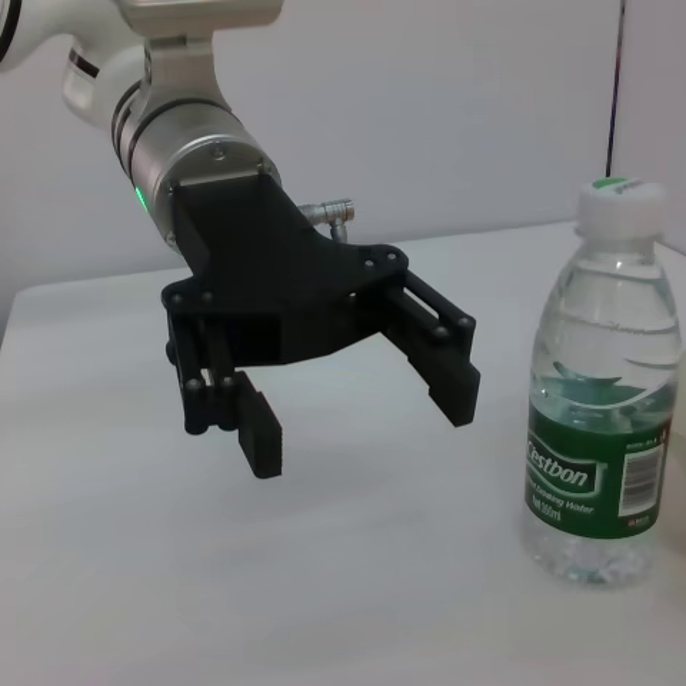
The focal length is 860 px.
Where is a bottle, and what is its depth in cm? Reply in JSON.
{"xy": [606, 356], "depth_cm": 35.0}
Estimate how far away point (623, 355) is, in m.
0.349
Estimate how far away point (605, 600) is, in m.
0.387
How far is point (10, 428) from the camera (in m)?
0.561
